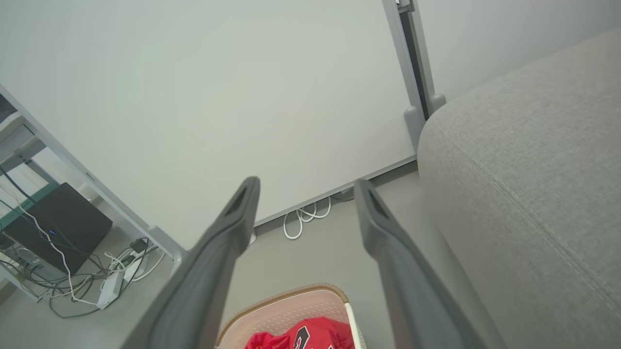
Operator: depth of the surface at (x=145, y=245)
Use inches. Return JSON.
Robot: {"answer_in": 47.5}
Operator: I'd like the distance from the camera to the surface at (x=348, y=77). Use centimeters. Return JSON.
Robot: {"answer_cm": 61.1}
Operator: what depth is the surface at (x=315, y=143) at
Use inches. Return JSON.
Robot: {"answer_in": 27.6}
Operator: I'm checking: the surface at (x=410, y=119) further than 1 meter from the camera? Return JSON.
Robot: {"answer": false}
